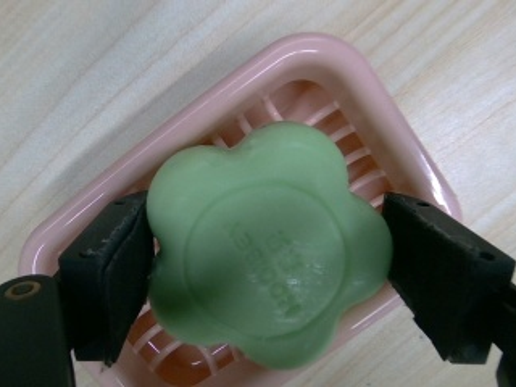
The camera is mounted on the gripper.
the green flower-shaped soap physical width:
5.0 cm.
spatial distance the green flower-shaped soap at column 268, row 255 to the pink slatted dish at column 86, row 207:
6.1 cm.
